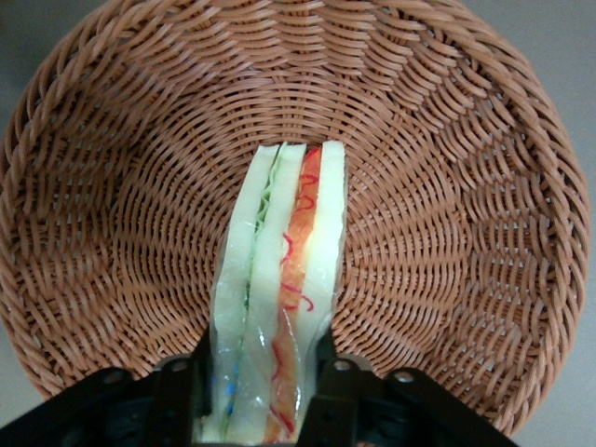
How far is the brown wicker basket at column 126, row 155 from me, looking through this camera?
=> The camera is 0.206 m from the brown wicker basket at column 126, row 155.
